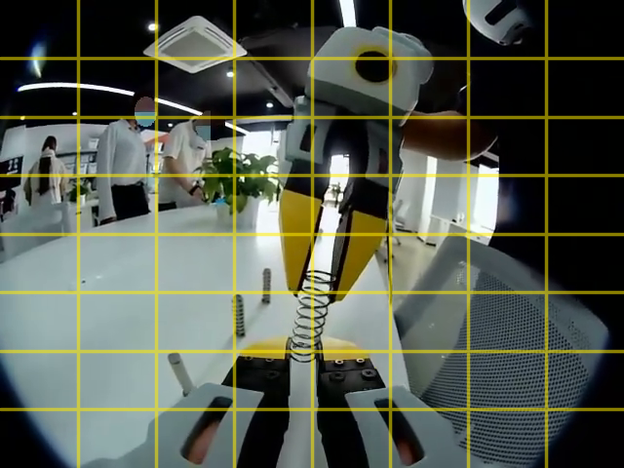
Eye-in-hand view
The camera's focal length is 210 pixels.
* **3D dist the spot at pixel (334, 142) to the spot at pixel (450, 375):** 10.4 inches
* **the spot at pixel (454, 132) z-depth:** 8.6 inches
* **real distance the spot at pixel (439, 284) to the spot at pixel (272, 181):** 28.6 inches
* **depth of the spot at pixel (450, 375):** 6.0 inches
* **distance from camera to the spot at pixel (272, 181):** 32.3 inches
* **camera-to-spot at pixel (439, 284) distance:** 10.4 inches
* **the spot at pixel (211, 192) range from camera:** 30.8 inches
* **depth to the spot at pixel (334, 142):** 5.3 inches
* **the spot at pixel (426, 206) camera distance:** 170.8 inches
